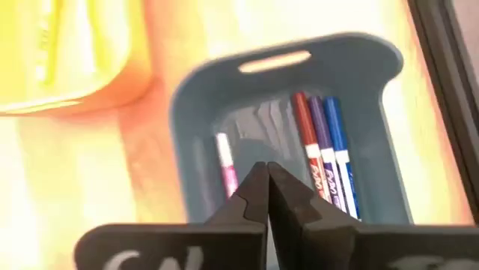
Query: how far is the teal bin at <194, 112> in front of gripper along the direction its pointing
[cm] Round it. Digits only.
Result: 6
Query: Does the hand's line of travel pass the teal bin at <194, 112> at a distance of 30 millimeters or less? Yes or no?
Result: No.
